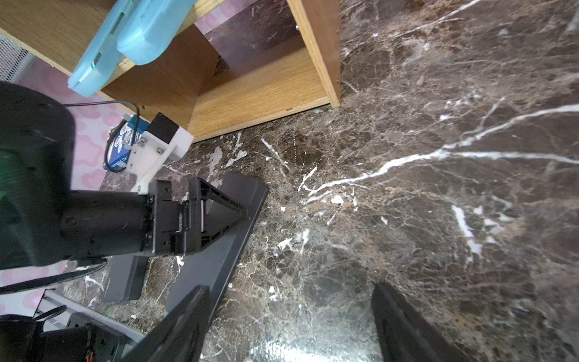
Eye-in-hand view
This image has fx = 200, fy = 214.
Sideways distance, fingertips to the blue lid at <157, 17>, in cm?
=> left by 10.7 cm
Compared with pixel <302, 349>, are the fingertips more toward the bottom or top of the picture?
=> top
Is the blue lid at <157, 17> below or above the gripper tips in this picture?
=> above
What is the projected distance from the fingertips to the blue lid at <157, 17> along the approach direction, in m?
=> 0.140 m
